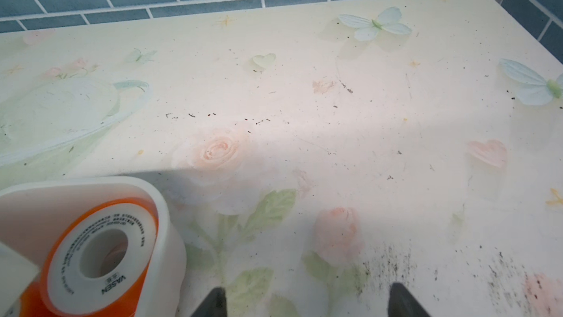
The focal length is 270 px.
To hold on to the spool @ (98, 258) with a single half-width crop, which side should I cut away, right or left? Right.
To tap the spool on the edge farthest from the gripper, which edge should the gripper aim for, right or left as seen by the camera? Left.
